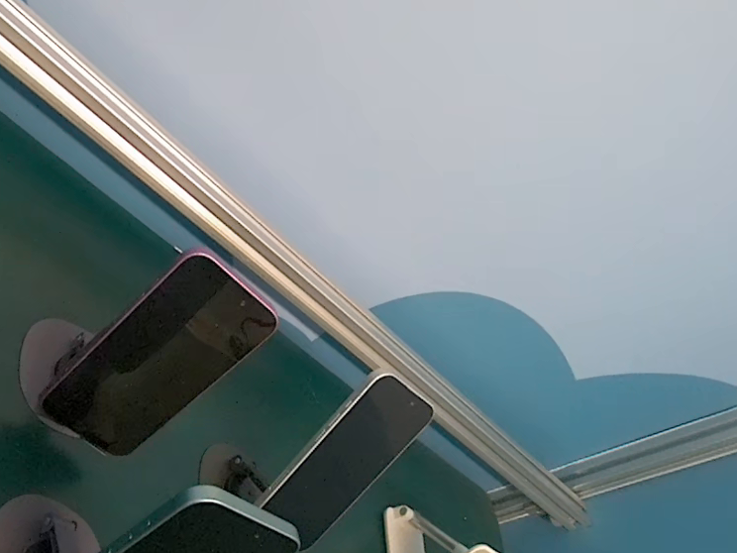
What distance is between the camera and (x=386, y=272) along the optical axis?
659mm

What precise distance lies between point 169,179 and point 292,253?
0.428 feet

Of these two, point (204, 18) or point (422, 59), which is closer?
point (204, 18)

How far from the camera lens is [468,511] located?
0.85 meters

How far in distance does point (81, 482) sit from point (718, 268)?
59.4 cm

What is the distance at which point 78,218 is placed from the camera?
497 mm

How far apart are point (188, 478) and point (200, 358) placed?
0.14 m

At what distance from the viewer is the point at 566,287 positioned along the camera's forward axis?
70.2 centimetres

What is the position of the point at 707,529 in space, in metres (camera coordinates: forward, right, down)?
(0.828, 0.361, 0.268)

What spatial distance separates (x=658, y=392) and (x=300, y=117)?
1.738ft

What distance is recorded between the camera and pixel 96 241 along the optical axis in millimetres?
505

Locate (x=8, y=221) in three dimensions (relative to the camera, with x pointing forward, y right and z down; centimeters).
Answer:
(43.6, -25.9, -3.7)

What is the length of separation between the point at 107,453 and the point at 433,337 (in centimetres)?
39.6

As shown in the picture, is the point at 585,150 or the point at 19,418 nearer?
the point at 19,418

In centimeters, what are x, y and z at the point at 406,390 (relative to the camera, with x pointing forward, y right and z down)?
(46.1, 2.0, 7.5)

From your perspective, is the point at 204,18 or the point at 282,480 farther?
the point at 204,18

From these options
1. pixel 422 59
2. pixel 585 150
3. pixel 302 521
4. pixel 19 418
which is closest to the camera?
pixel 19 418

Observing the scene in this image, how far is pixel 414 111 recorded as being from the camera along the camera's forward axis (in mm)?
550

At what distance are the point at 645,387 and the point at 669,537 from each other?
16.9 cm

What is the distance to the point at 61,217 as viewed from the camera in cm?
48.2

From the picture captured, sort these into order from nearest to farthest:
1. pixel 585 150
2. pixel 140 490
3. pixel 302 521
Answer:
pixel 140 490 < pixel 302 521 < pixel 585 150

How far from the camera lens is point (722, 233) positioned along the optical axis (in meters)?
0.68

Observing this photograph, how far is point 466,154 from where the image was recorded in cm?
58.3
